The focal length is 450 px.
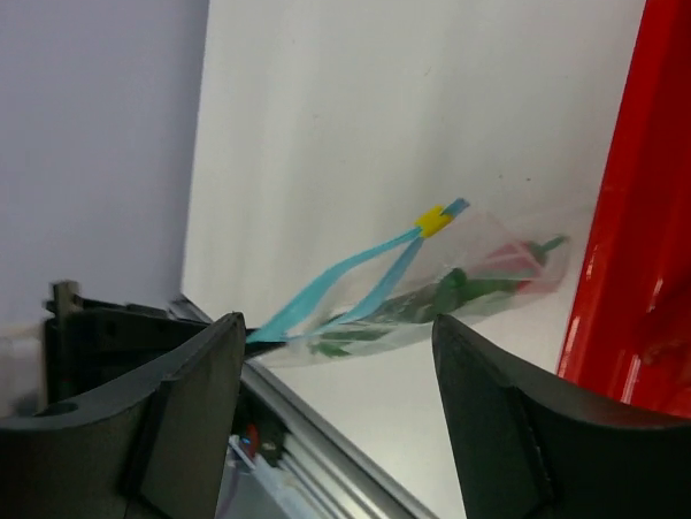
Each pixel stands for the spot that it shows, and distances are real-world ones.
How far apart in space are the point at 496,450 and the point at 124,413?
0.225 ft

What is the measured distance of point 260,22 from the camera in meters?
0.605

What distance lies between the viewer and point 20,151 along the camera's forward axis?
63.9 cm

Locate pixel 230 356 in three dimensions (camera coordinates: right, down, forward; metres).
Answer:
(-0.033, 0.027, 0.127)

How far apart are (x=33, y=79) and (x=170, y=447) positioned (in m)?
0.734

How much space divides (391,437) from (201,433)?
15.44 inches

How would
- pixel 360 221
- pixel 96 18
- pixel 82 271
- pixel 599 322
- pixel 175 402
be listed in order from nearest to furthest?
pixel 175 402
pixel 599 322
pixel 360 221
pixel 96 18
pixel 82 271

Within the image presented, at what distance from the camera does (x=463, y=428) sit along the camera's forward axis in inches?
4.39

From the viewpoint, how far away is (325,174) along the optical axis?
51.8 centimetres

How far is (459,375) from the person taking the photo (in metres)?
0.116

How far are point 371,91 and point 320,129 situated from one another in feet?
0.283

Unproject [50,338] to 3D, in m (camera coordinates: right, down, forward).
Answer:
(-0.141, 0.038, 0.212)

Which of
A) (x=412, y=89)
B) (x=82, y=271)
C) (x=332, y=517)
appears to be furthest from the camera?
(x=82, y=271)

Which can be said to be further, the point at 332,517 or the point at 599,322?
the point at 332,517

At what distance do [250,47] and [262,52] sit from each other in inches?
1.47

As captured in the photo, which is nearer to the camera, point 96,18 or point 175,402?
point 175,402

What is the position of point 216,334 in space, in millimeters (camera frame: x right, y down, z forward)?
(-34, 20, 119)

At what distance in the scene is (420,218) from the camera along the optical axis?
0.421 m

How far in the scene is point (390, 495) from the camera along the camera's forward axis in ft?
1.533

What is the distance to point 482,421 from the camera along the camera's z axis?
97 mm

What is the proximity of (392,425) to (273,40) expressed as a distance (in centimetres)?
49.3

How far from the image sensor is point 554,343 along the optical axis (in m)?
0.333

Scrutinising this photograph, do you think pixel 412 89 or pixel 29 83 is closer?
pixel 412 89
